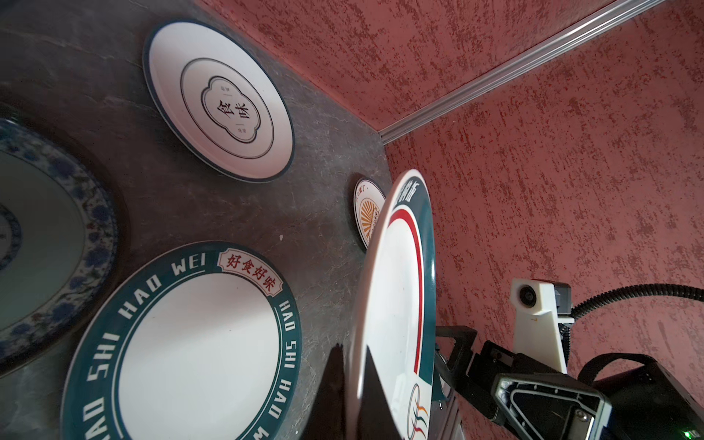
**Of the point at [624, 259] and the point at [519, 106], is the latter farther from the camera? Return JSON.**
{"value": true}

**Depth estimate for the point at [208, 122], please. Answer in cm. Return JSON.**
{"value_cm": 27.2}

**Tell me how much more distant the point at [495, 75] is than the point at [57, 44]. Answer in cm. Return JSON.**
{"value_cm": 44.8}

**What's the z-distance of the point at [263, 397] from the camera in cm? Return JSON.**
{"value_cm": 23.9}

**What's the z-distance of the point at [584, 102] from the camera in cm? Return JSON.**
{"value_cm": 56.2}

**How much distance lies between the point at [263, 397] and the point at [584, 102], point to point in cm? Return JSON.**
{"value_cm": 80.8}

